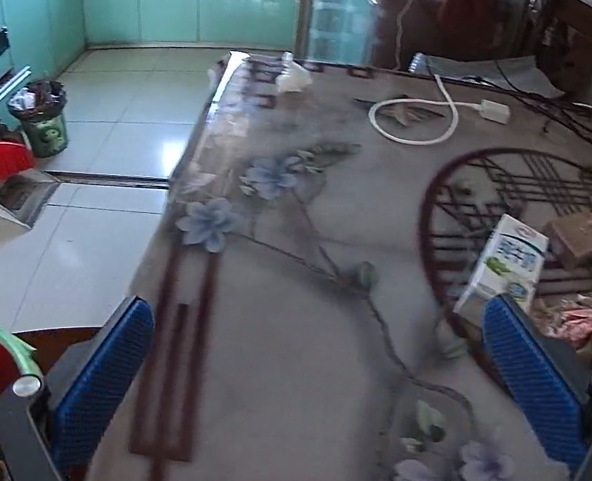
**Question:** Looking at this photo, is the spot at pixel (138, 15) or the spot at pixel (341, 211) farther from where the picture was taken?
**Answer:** My answer is the spot at pixel (138, 15).

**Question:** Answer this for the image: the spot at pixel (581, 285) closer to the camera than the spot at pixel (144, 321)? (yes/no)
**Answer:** no

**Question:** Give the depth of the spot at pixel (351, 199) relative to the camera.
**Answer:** It's about 407 mm away.

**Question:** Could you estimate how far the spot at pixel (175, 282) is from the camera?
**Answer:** It's about 321 mm away.

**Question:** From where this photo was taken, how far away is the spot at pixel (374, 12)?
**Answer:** The depth is 1026 mm.

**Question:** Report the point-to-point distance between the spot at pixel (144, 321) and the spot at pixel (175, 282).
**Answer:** My estimate is 219 mm.

